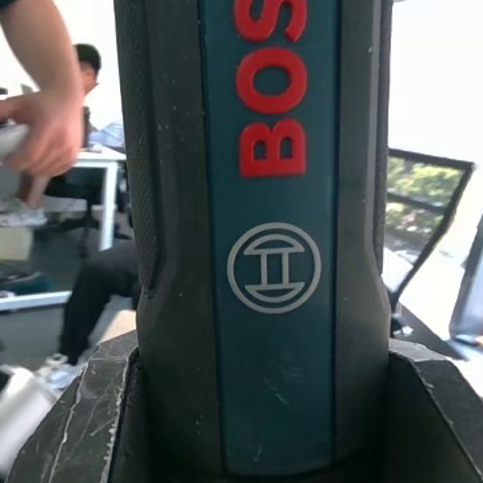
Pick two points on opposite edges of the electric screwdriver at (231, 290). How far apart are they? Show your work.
True span ≈ 3.3 cm
Endpoints: (143, 290), (383, 290)
Span in the image = 383 - 143 = 240 px
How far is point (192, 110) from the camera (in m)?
0.061
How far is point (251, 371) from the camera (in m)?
0.070
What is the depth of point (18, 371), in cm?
29.9
